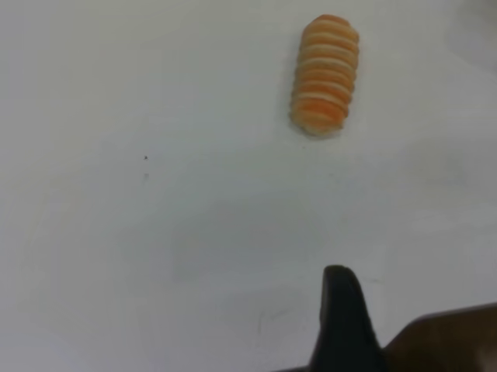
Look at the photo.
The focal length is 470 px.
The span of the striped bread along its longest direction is 116 mm.
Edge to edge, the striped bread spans 57 mm.
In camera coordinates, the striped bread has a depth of 449 mm.
